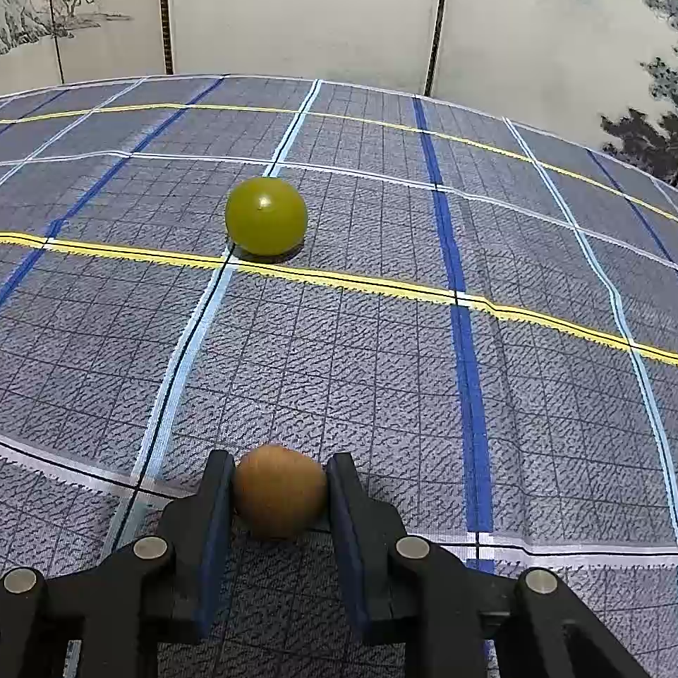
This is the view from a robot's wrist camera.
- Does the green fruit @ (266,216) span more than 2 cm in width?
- yes
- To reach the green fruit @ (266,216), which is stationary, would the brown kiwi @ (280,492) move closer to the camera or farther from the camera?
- farther
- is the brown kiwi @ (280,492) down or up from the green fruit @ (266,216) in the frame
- down
